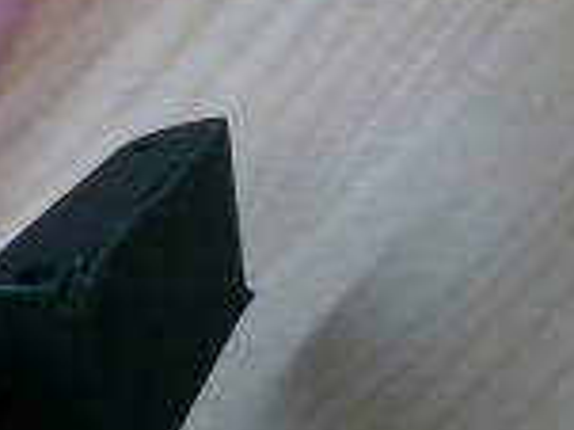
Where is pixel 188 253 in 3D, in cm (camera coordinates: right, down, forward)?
(-0.9, 0.4, 8.9)

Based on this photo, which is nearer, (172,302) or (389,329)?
(172,302)

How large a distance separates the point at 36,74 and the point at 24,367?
3.42 inches

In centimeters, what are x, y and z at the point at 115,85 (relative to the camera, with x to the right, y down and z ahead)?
(-2.7, -2.1, 14.4)

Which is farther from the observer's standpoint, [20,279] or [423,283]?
[423,283]

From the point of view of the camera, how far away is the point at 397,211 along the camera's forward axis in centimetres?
12.2

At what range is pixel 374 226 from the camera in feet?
0.399

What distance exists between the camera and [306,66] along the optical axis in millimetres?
136

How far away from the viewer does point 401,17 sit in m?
0.134

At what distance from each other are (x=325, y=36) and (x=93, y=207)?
0.066 m

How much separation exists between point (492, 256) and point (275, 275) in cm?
3.1

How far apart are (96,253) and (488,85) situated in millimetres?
73

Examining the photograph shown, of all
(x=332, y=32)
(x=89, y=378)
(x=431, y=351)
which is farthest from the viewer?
(x=332, y=32)

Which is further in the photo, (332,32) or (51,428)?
(332,32)

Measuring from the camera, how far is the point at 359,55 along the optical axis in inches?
5.27

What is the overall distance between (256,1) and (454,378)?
0.237ft

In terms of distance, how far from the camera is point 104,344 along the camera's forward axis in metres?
0.074

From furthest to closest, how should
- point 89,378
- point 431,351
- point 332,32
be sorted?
point 332,32, point 431,351, point 89,378

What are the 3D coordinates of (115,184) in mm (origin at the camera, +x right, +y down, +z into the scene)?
(-16, -3, 87)

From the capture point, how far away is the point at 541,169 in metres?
0.118

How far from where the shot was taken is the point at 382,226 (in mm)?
121

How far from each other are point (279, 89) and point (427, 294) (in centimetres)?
4.2

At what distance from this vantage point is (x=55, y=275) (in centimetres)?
7.2
